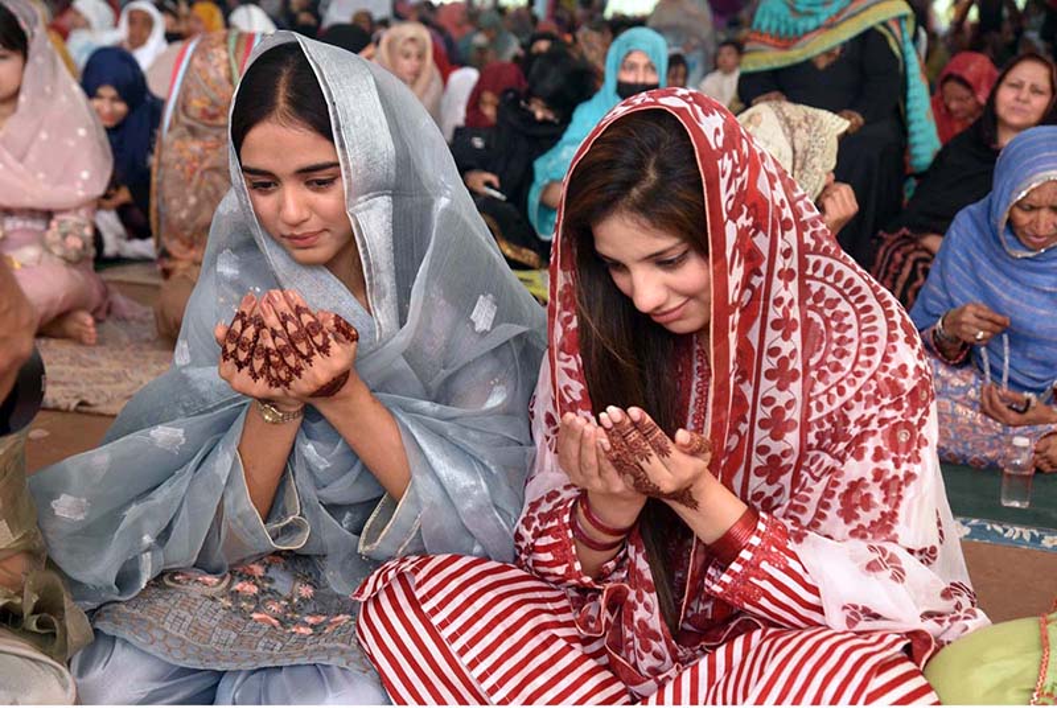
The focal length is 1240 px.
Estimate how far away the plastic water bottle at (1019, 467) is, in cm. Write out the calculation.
Endpoints: (1020, 434), (1015, 508)
Physical size ≈ 18.8 cm
Apparent size = √((1020 − 1015)² + (508 − 434)²) = 74 px
Distance = focal length × physical size / apparent size = 1240 × 18.8 / 74 = 315.0 cm
